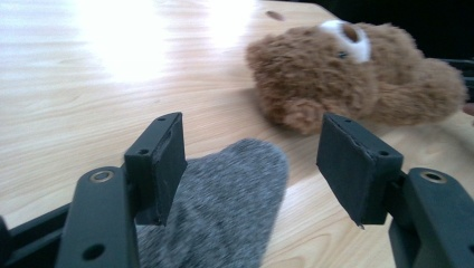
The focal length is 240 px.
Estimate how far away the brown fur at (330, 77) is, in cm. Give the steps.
Real size ~ 24.5 cm
Edges: (256, 84), (451, 67)
Apparent size = sqrt((451 - 256)**2 + (84 - 67)**2) = 196 px
Depth = focal length * real size / apparent size = 240 * 24.5 / 196 = 30.0 cm
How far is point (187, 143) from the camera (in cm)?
24.6
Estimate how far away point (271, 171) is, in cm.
20.9
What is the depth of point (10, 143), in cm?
19.5
